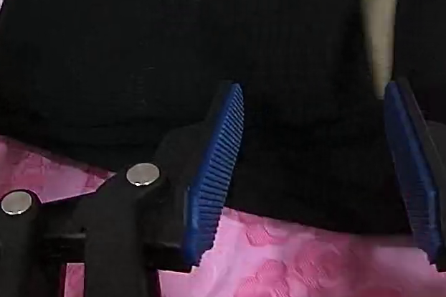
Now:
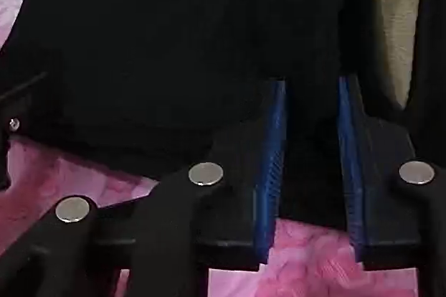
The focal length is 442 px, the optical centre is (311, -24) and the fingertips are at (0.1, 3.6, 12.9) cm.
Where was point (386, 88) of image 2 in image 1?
[363, 78]
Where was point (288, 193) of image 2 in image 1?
[263, 188]
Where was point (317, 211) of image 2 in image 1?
[295, 209]
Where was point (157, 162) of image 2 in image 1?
[131, 157]
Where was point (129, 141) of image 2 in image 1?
[106, 138]
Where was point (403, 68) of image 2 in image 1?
[381, 56]
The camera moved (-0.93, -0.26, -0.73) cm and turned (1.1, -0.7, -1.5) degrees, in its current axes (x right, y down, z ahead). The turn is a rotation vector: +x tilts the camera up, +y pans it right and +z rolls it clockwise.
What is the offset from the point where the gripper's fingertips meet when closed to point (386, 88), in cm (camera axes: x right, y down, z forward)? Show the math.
Match in image 1: (363, 78)
Lens distortion: too large to triangulate
Estimated depth ≈ 15.7 cm
Right of the camera ≈ 2.8 cm
Down from the camera ≈ 4.1 cm
From the fingertips = (right, down, depth) − fingertips = (2.8, 4.1, 15.7) − (0.1, 3.6, 12.9) = (2.7, 0.5, 2.8) cm
Between the fingers? no
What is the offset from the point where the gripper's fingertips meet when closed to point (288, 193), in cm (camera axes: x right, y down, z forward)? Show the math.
Match in image 1: (263, 188)
Lens distortion: too large to triangulate
Estimated depth ≈ 15.9 cm
Right of the camera ≈ -0.9 cm
Down from the camera ≈ 8.6 cm
From the fingertips = (right, down, depth) − fingertips = (-0.9, 8.6, 15.9) − (0.1, 3.6, 12.9) = (-1.0, 5.0, 3.0) cm
Between the fingers? no
